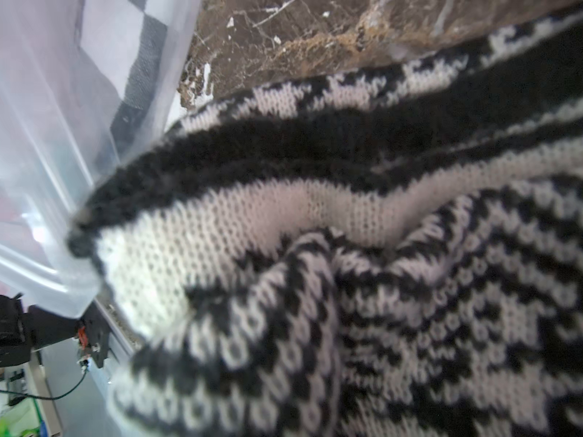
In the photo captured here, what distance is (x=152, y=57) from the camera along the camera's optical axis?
0.704 feet

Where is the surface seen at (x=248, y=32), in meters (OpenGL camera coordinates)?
(-0.031, 0.124, -0.173)

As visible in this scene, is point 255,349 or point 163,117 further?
point 163,117

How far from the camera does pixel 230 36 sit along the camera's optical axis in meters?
0.182

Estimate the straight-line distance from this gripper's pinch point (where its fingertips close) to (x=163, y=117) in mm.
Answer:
239

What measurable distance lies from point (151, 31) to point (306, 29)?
15.0 cm

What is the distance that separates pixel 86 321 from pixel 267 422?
489 mm

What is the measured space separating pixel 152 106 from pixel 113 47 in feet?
0.218

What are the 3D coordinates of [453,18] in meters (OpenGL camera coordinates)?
(0.070, 0.081, -0.111)

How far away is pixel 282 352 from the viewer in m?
0.051

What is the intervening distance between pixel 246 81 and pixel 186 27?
0.311 ft

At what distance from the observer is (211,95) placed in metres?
0.198

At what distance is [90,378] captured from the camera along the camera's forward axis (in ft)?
1.312

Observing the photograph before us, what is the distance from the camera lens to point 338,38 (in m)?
0.139

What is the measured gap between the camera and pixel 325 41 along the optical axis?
143 millimetres

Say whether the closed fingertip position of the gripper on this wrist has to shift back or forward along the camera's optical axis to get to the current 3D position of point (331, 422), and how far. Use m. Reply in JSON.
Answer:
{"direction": "back", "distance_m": 0.040}

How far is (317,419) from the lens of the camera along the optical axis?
0.169 ft

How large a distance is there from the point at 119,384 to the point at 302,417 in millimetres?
37

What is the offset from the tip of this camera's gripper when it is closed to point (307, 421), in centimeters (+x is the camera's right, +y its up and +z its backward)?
(0.9, 1.3, 4.6)

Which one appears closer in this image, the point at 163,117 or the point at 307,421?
the point at 307,421

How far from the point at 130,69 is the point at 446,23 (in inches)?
9.68

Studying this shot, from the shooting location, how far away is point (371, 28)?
0.424ft

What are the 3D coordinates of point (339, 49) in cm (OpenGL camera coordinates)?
(2.6, 8.8, -13.9)
